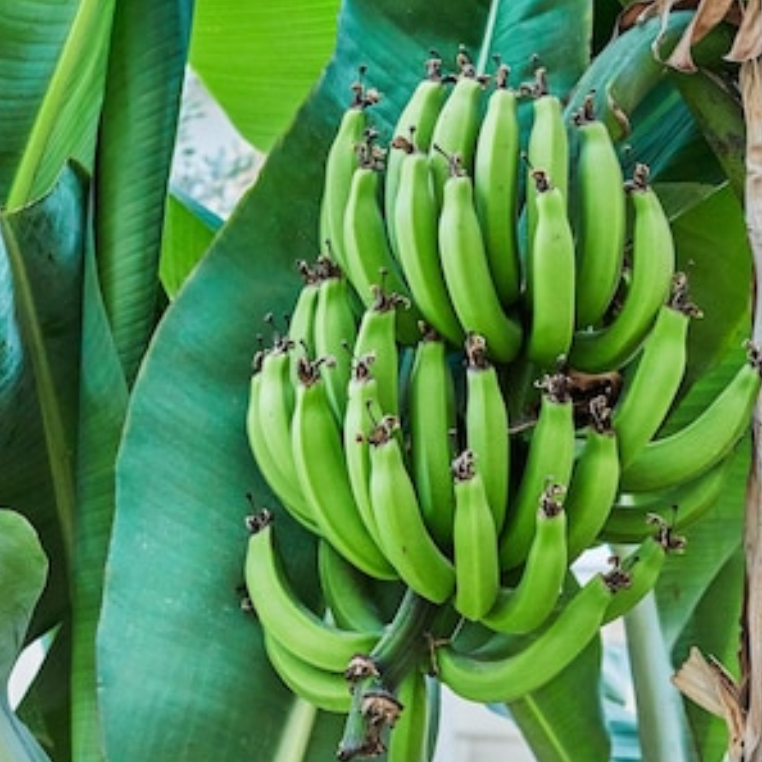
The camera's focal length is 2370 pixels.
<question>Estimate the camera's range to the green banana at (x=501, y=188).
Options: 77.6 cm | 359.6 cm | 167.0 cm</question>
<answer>167.0 cm</answer>
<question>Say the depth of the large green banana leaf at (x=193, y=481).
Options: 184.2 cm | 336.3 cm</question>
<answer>184.2 cm</answer>
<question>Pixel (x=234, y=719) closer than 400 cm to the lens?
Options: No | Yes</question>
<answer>Yes</answer>
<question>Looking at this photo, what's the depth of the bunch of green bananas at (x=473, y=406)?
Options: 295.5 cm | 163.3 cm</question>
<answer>163.3 cm</answer>
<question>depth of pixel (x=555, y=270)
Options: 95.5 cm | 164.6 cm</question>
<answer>164.6 cm</answer>
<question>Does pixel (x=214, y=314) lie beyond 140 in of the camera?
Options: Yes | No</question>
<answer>No</answer>
